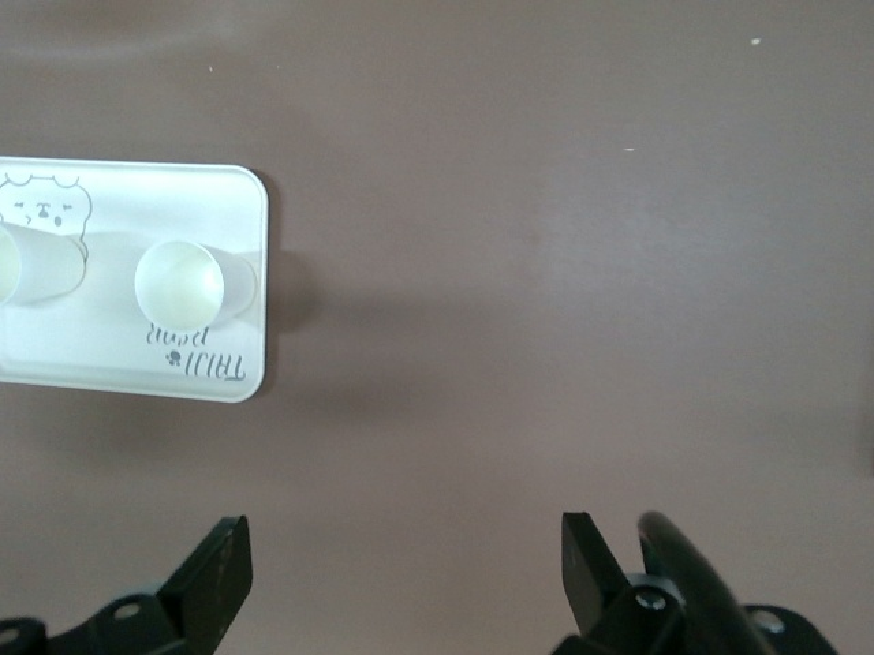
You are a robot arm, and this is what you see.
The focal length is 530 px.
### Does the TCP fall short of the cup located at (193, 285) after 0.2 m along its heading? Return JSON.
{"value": true}

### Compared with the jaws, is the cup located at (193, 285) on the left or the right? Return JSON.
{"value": "left"}

